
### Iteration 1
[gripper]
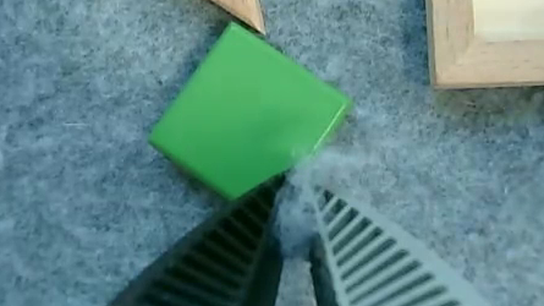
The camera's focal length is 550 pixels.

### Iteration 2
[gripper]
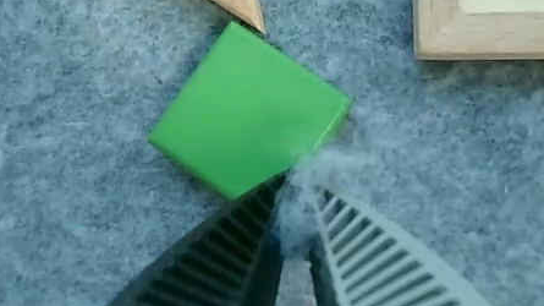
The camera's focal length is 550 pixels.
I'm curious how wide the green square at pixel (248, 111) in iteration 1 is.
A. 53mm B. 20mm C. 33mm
C
